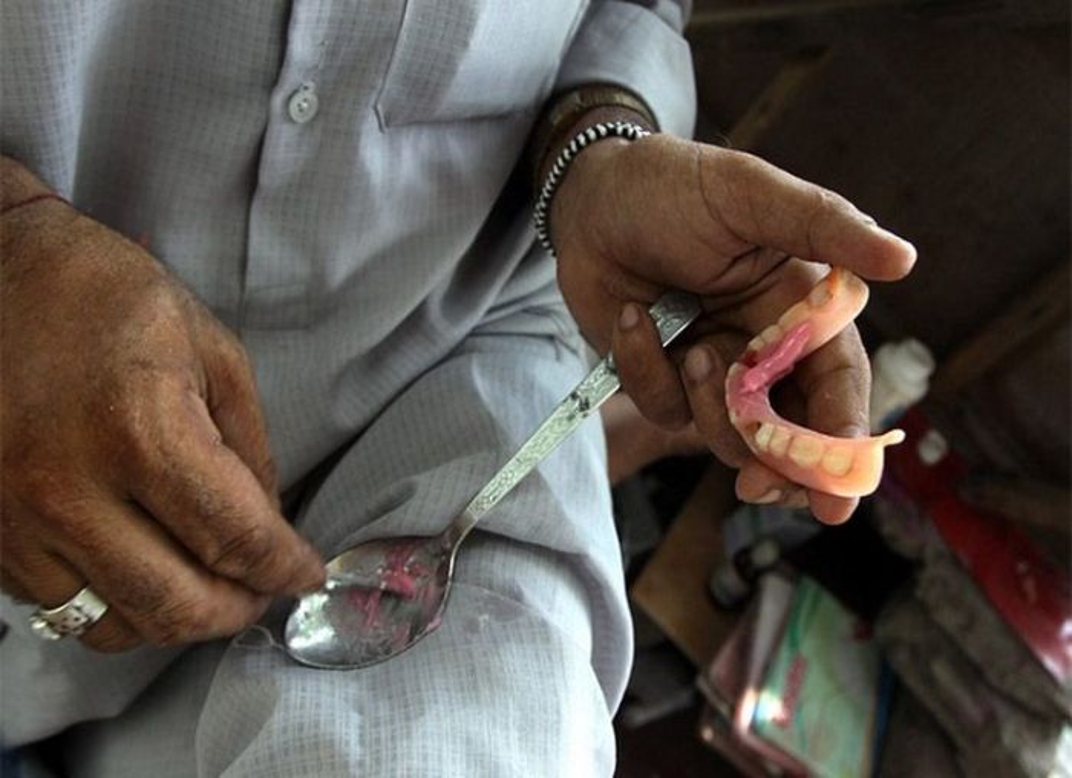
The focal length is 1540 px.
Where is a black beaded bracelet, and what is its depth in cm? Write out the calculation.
Position in the image: (565, 163)
Edge pixels: (533, 224), (616, 121)
Size in pixels = √((616 - 533)² + (224 - 121)²) = 132 px
Physical size ≈ 4.5 cm
Distance = focal length · physical size / size in pixels = 1540 · 4.5 / 132 = 52.5 cm
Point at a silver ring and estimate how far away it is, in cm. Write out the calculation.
Position in the image: (68, 616)
Edge pixels: (34, 630), (104, 602)
Size in pixels = √((104 - 34)² + (630 - 602)²) = 75 px
Physical size ≈ 2.3 cm
Distance = focal length · physical size / size in pixels = 1540 · 2.3 / 75 = 47.2 cm
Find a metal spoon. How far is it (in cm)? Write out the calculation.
Position in the image: (421, 568)
Edge pixels: (305, 663), (694, 299)
Size in pixels = √((694 - 305)² + (663 - 299)²) = 533 px
Physical size ≈ 17.5 cm
Distance = focal length · physical size / size in pixels = 1540 · 17.5 / 533 = 50.6 cm
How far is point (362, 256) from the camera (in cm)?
53.3
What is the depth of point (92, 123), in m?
0.491
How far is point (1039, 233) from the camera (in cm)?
79.6
